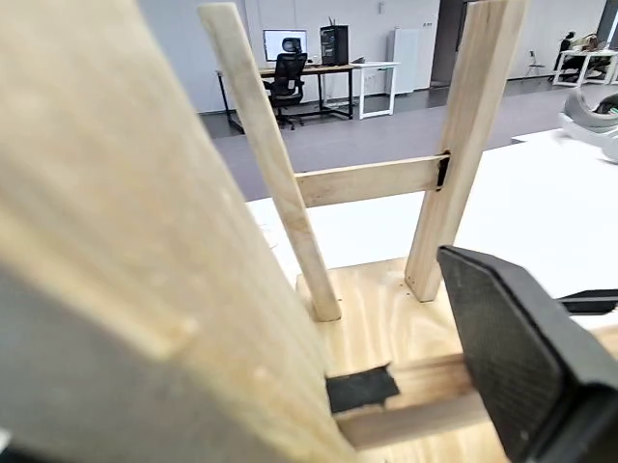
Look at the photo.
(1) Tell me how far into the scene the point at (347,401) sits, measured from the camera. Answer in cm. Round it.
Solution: 9 cm
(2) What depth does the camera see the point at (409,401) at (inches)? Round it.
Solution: 3 in
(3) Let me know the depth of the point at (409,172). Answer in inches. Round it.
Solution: 8 in
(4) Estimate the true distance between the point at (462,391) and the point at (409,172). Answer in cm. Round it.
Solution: 16 cm
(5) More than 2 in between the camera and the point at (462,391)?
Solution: Yes
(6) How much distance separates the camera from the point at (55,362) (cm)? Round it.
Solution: 4 cm
